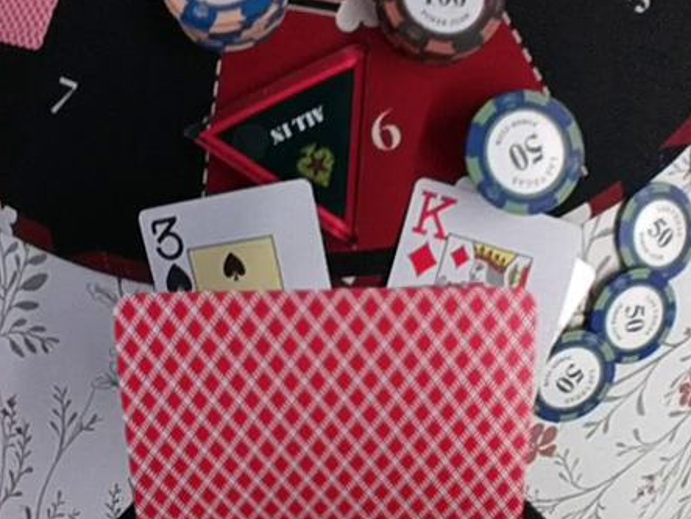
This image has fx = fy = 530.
<question>What distance is the mat near (39, 128) from the camera at? Use cm.</question>
<answer>Roughly 17.1 centimetres</answer>
<question>What's the camera depth reading for the crowded chips near (655, 228)? Use cm.</question>
<answer>Roughly 18.2 centimetres</answer>
<question>Assess if the surface at (127, 354) is at a larger distance from the camera than the surface at (489, 142). Return a boolean.</question>
<answer>False</answer>
<question>Please tell me the depth of the surface at (60, 387) as seen from the camera. Use cm.</question>
<answer>Roughly 19.0 centimetres</answer>
<question>What distance is the surface at (406, 204) from the camera at? Use cm.</question>
<answer>Roughly 17.9 centimetres</answer>
